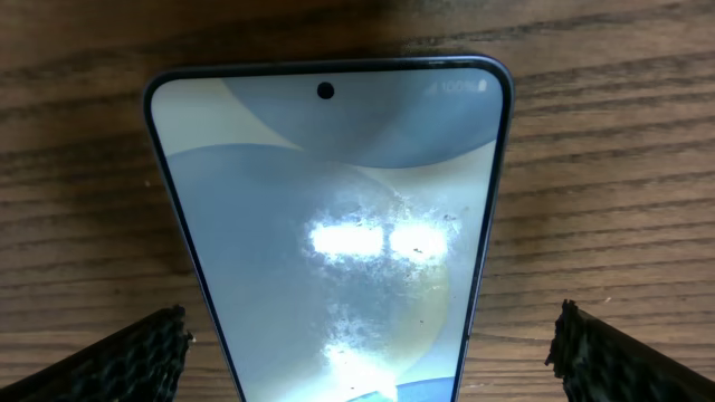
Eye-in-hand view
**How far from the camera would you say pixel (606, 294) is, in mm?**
~112 millimetres

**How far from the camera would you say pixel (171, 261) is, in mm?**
~101 millimetres

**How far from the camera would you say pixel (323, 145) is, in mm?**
~80 millimetres

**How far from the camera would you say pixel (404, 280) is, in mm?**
~100 millimetres

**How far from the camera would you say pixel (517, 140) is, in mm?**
~85 millimetres

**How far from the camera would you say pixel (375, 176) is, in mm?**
~84 millimetres

